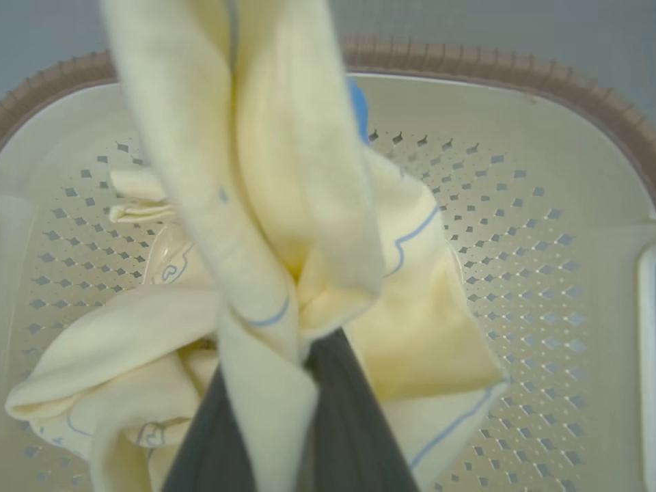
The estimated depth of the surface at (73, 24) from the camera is 187mm.
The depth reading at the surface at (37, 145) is 140mm.
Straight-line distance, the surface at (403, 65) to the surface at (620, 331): 144mm.
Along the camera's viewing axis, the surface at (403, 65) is 152mm out.
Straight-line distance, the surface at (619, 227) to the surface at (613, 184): 18mm.
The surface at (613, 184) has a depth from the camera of 149mm.
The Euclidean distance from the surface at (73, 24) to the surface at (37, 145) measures 107mm.
